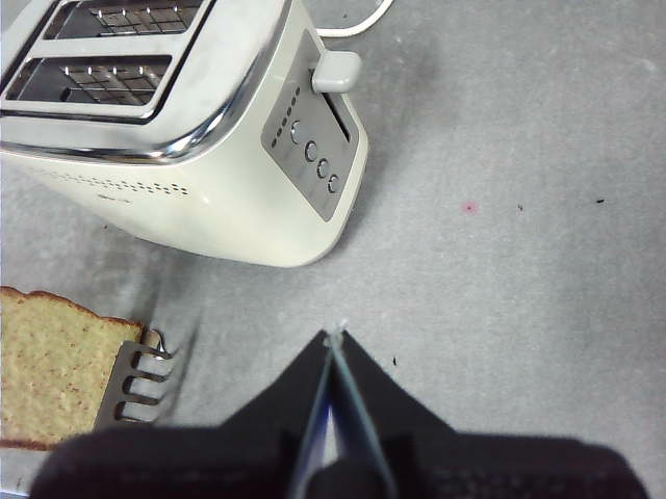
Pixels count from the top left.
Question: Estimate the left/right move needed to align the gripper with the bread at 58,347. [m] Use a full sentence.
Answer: Taken left-right from the claw, the bread at 58,347 is located 0.222m to the left.

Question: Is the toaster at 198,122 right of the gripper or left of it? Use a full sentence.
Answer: From the hand's current position, the toaster at 198,122 is to the left.

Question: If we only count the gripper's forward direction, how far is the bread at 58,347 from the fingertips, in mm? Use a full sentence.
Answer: The forward offset of the bread at 58,347 from the gripper's fingertips along the gripper's pointing direction is 203mm.

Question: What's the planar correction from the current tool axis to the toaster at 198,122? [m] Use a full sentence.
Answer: To center the toaster at 198,122 on the tool axis, the gripper moves 0.073m to the left and 0.045m up.

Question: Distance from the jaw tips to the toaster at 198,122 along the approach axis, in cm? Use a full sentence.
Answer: The approach-axis offset between the TCP and the toaster at 198,122 is 13.4cm.

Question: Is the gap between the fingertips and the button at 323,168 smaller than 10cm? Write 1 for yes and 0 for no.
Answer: 0

